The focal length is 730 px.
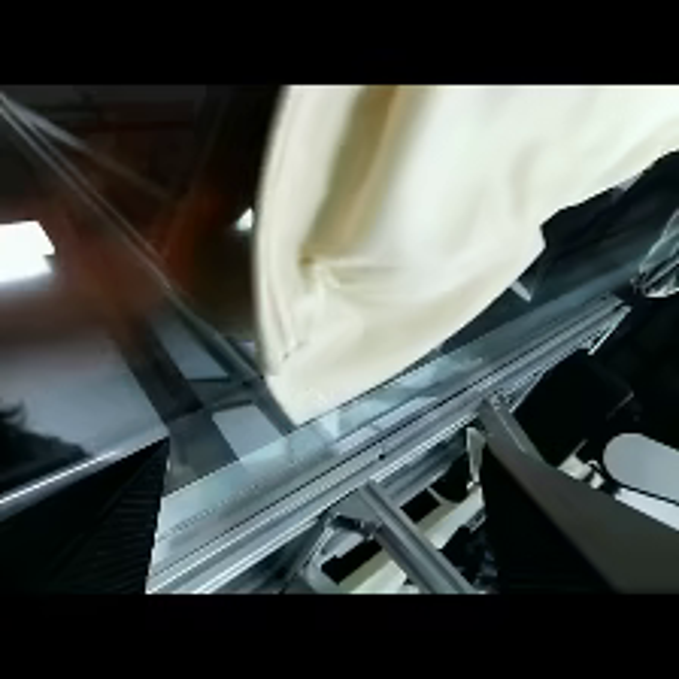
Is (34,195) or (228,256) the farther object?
(228,256)

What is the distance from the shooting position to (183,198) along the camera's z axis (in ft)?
0.64

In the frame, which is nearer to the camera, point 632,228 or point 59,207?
point 59,207

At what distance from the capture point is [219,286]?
0.780 ft

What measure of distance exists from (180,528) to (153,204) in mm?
230

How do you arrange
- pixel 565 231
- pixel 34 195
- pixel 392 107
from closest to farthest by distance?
1. pixel 34 195
2. pixel 392 107
3. pixel 565 231

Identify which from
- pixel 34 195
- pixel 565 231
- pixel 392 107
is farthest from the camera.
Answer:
pixel 565 231

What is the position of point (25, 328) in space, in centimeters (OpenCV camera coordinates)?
(-7.6, -0.6, 18.9)

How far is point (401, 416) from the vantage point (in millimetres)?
529

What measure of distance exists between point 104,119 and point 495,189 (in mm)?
212

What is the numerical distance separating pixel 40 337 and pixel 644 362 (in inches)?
66.35

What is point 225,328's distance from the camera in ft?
0.85

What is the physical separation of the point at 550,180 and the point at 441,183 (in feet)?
0.38

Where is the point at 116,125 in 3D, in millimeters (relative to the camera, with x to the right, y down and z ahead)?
(-45, -51, 164)

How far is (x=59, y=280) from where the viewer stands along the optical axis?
185mm

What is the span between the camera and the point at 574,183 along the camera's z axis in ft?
1.31

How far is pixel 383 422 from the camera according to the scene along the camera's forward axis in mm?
503

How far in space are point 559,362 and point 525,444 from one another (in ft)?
0.56

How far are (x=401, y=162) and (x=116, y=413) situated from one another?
130mm

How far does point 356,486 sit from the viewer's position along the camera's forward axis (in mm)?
492

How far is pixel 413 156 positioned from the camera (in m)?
0.25

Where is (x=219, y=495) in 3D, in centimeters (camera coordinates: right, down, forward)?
(-5.1, 7.6, 38.2)

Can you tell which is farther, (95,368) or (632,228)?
(632,228)
